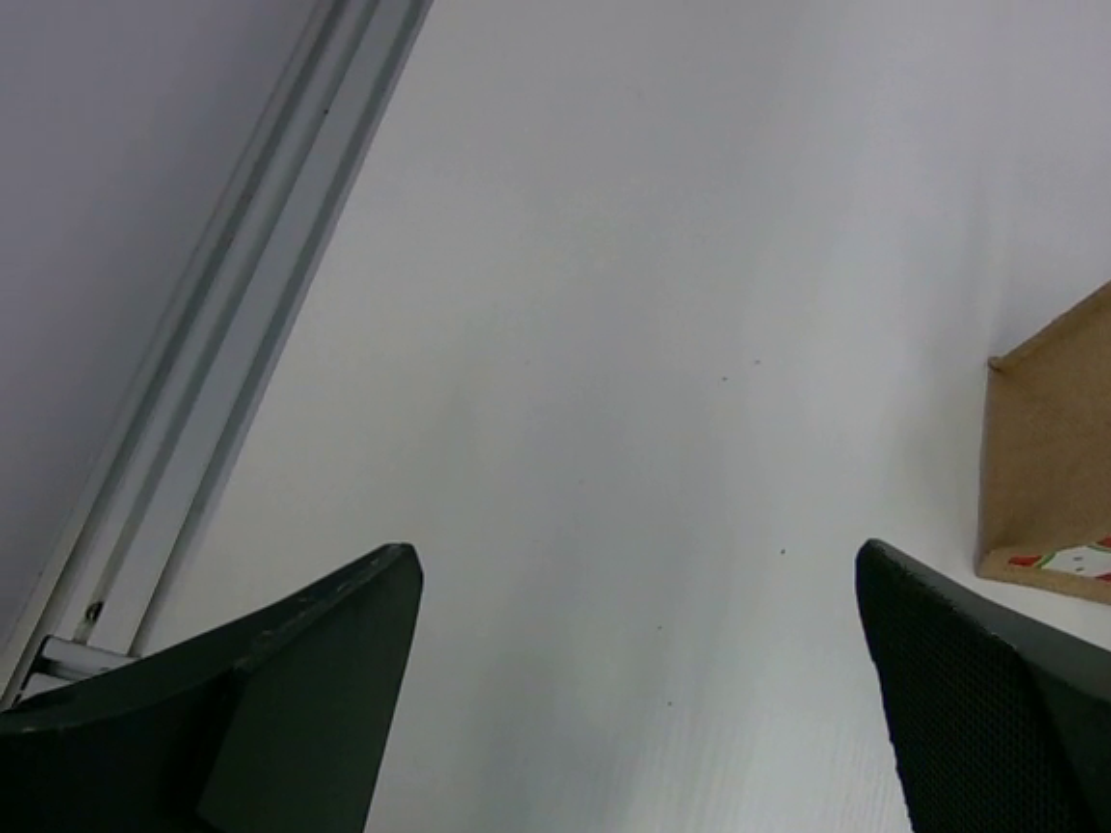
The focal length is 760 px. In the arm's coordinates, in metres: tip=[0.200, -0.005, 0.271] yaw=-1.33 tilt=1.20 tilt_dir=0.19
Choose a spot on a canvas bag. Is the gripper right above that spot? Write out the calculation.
Canvas bag: pixel (1108, 461)
Going straight down, the gripper lands at: (583, 657)
Gap right in the picture ≈ 0.241 m
Gap up in the picture ≈ 0.083 m
Picture right, in the arm's axes = (cos(yaw), sin(yaw)) = (cos(-1.33), sin(-1.33)) = (0.238, -0.971)
Picture up, in the arm's axes = (-sin(yaw), cos(yaw)) = (0.971, 0.238)
Move = gap right × picture right + gap up × picture up = 0.241 × (0.238, -0.971) + 0.083 × (0.971, 0.238) = (0.138, -0.214) m
New position = tip + move = (0.200, -0.005) + (0.138, -0.214) = (0.338, -0.219) m
Distance to move = √(0.138² + (-0.214)²) = 0.255 m
Lined up (within 0.02 m)? 0.255 ≥ 0.02, so no
